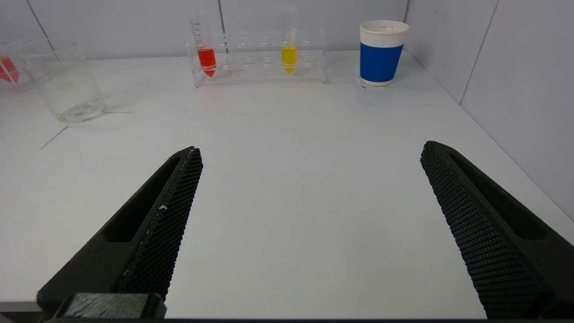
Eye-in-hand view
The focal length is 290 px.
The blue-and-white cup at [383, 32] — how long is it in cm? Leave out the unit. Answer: 10.8
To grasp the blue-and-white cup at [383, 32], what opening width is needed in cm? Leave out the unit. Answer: 6.4
